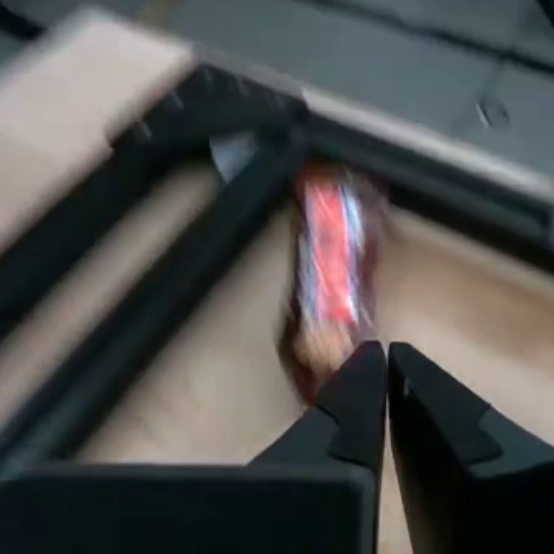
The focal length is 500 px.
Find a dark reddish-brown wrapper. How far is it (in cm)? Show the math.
Pixel: (337, 199)
Opposite edges: (292, 280), (373, 288)
Apparent size = √((373 - 292)² + (288 - 280)²) = 81 px
True size ≈ 2.6 cm
Distance = focal length × true size / apparent size = 500 × 2.6 / 81 = 16.0 cm
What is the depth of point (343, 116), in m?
0.217
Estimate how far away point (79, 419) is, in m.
0.158
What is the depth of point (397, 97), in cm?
150.2
